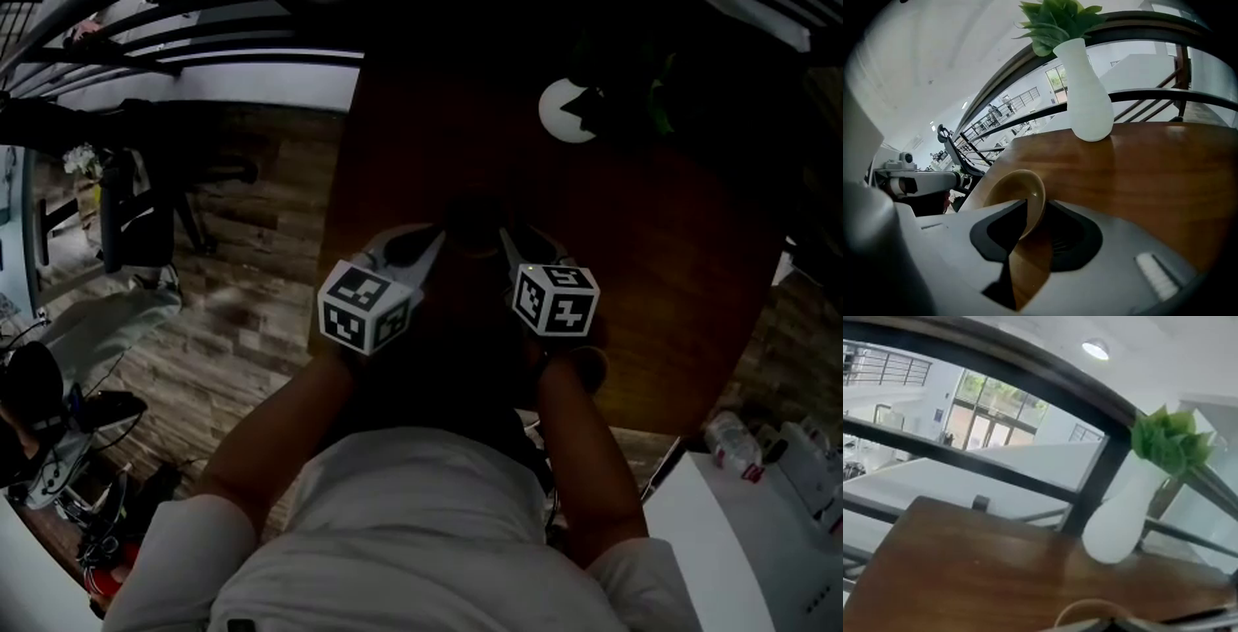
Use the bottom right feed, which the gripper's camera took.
<question>please estimate depth for the spot at pixel column 1196, row 575
1) 22.8 cm
2) 105.2 cm
3) 38.0 cm
4) 63.2 cm</question>
<answer>3</answer>
<question>What is the distance between the camera and the spot at pixel column 1039, row 381?
1) 93.5 cm
2) 57.1 cm
3) 153.0 cm
4) 34.9 cm</question>
<answer>4</answer>
<question>whats closer to the camera the spot at pixel column 1098, row 506 or the spot at pixel column 935, row 617
1) the spot at pixel column 1098, row 506
2) the spot at pixel column 935, row 617</question>
<answer>2</answer>
